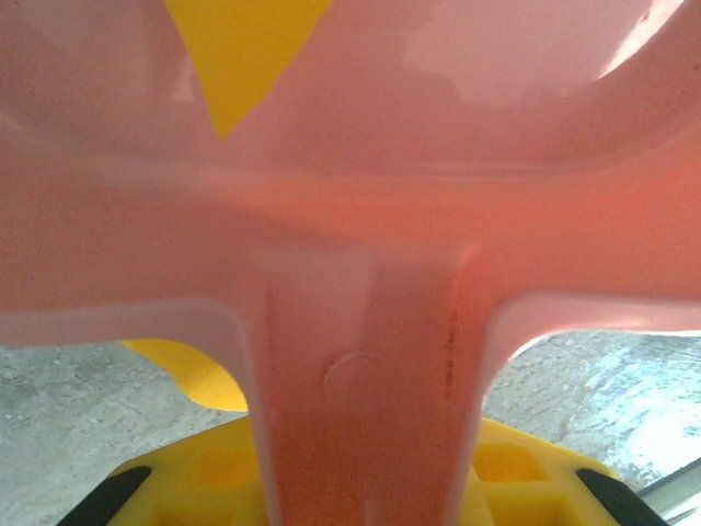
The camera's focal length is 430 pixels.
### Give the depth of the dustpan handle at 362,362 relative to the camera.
5.3 cm

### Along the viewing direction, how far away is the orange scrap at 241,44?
6.2 cm

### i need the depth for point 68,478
12.8 cm

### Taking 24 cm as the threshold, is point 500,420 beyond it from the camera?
no

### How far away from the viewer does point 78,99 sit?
6.7 cm

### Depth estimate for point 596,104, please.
6.7 cm

